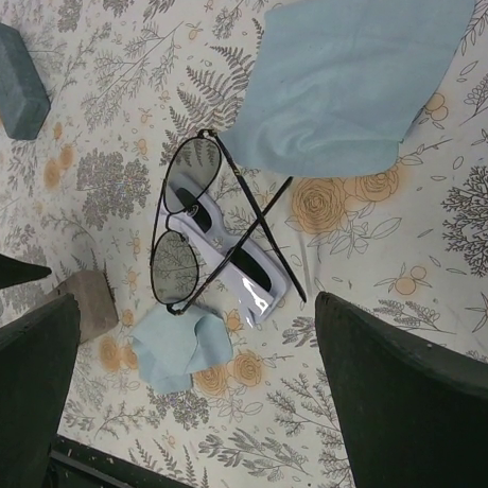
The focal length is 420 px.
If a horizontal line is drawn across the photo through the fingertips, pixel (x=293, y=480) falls below it.
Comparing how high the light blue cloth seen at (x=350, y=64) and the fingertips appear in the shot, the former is higher.
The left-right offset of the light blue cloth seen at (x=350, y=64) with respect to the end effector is 9.8 cm right.
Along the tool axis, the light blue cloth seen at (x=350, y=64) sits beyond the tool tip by 17.9 cm.
